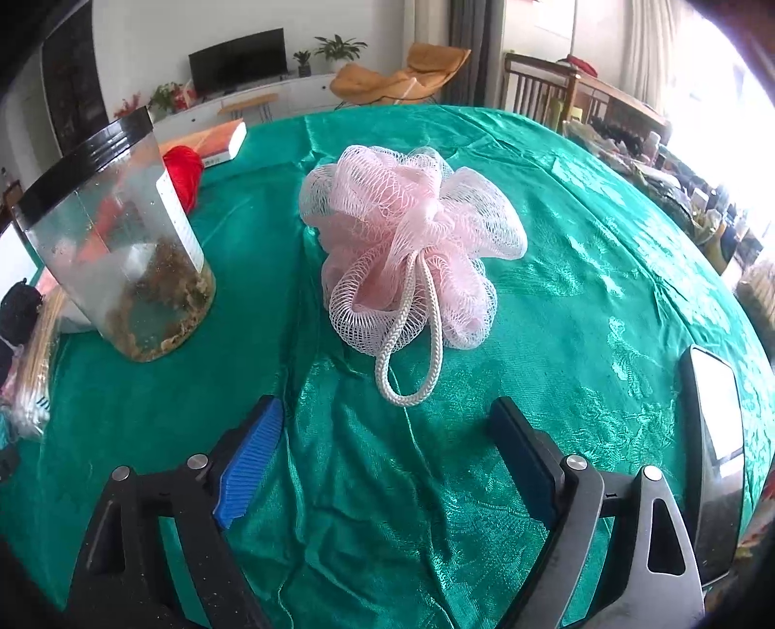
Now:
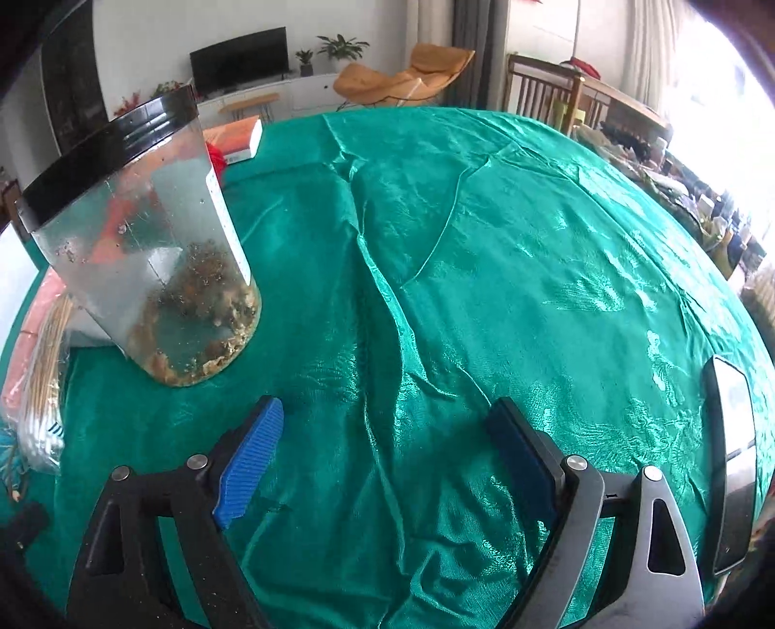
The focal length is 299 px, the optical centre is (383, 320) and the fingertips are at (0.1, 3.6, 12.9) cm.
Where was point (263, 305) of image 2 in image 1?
[217, 292]
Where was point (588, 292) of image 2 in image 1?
[541, 276]
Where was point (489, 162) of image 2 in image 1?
[457, 154]
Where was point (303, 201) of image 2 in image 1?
[269, 198]
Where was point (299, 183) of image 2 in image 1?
[268, 181]
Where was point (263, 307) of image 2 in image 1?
[217, 294]
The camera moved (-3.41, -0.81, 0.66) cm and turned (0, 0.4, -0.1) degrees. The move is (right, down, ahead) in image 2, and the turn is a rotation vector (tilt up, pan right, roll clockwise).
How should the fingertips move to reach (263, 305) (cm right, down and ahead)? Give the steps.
Match in image 1: (217, 292)
Lens distortion: too large to triangulate
Depth by eye ≈ 14.5 cm
Right of the camera ≈ -6.2 cm
Down from the camera ≈ -0.8 cm
From the fingertips = (right, down, depth) - fingertips = (-6.2, -0.8, 14.5) - (0.1, 3.6, 12.9) = (-6.3, -4.4, 1.6) cm
Between the fingers? no
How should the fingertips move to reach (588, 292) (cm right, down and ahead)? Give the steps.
Match in image 1: (541, 276)
Lens distortion: too large to triangulate
Depth by eye ≈ 15.2 cm
Right of the camera ≈ 12.6 cm
Down from the camera ≈ -1.8 cm
From the fingertips = (right, down, depth) - fingertips = (12.6, -1.8, 15.2) - (0.1, 3.6, 12.9) = (12.5, -5.4, 2.3) cm
Between the fingers? no
